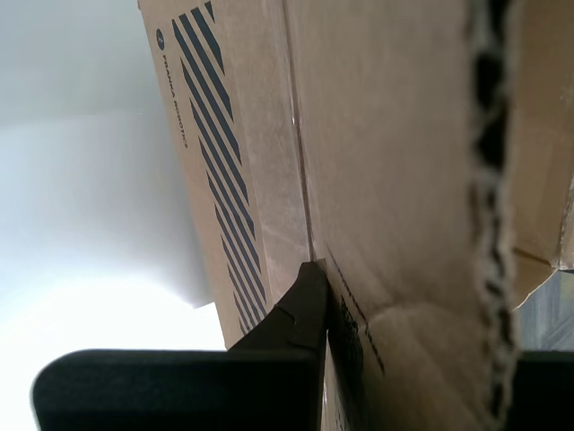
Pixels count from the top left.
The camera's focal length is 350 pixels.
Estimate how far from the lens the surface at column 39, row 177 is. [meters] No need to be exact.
0.15 metres
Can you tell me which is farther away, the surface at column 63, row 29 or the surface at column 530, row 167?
the surface at column 530, row 167
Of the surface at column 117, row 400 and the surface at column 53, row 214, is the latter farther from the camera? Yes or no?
yes
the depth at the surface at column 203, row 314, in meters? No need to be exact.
0.21 metres
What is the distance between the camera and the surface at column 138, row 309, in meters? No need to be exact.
0.19 metres
